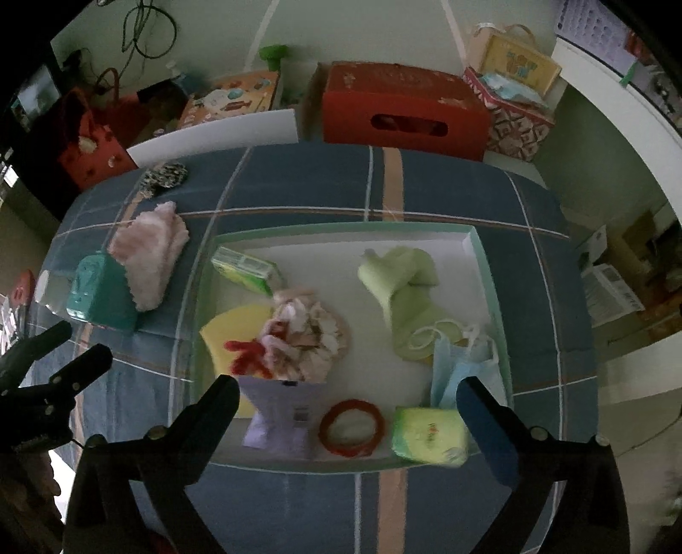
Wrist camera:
The surface at (414,512) lies at roughly 19 centimetres from the camera.
The scene depth at the surface at (543,201) is 32 centimetres.
As far as I can tell, the surface at (124,265) is 25 centimetres from the camera.
The surface at (146,378) is more remote from the camera than the surface at (377,501) by 4 centimetres.
As far as I can tell, the surface at (221,184) is 33 centimetres from the camera.
The surface at (221,184) and the surface at (146,378) sit about 29 centimetres from each other.
The distance between the lens and the surface at (361,113) is 39 centimetres.
